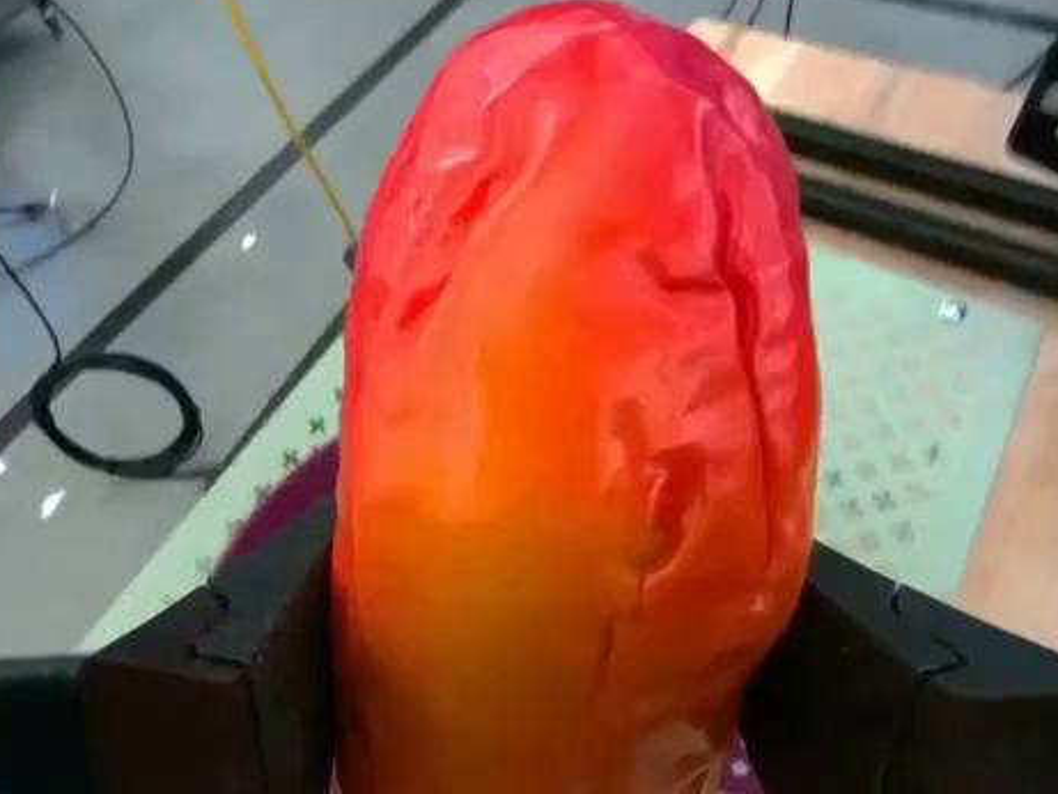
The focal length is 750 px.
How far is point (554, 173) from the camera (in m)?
0.071
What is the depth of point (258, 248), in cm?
167.8
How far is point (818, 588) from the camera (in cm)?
7.4
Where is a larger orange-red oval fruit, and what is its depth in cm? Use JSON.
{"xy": [581, 416], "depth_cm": 6.6}
